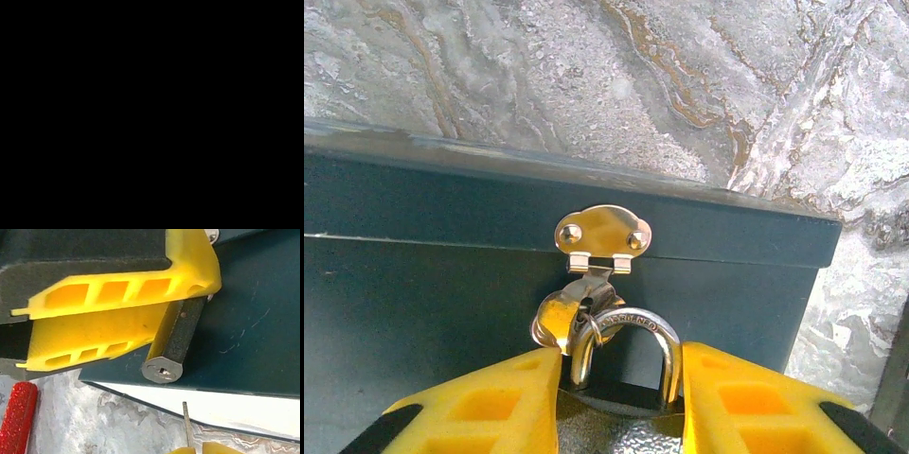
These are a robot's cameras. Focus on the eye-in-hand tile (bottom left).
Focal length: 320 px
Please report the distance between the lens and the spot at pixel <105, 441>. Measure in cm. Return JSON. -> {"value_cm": 35.8}
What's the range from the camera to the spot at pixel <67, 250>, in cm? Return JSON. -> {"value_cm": 6.7}
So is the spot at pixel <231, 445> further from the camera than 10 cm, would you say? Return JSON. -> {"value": true}
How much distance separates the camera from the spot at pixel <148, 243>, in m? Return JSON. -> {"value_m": 0.077}
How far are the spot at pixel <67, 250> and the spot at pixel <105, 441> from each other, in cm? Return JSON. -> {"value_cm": 32.0}
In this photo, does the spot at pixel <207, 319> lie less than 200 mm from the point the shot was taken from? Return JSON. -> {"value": true}
